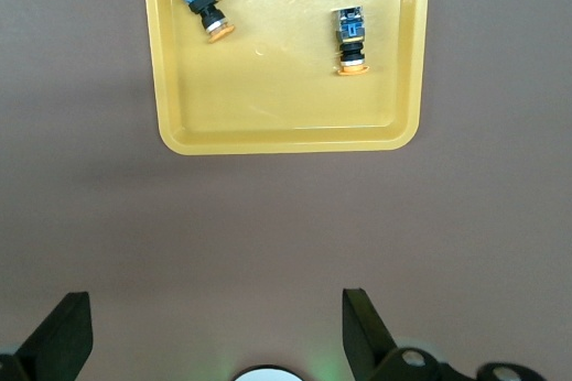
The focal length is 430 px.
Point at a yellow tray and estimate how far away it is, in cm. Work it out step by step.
Position in the image: (260, 90)
Edge pixels: (152, 47), (424, 37)
Size in the image = sqrt((424 - 152)^2 + (47 - 37)^2) = 272 px
Physical size ≈ 32.8 cm
Distance from the camera = focal length * physical size / size in the image = 430 * 32.8 / 272 = 51.9 cm
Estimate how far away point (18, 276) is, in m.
0.671
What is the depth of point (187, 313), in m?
0.670
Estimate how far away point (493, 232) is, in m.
0.598
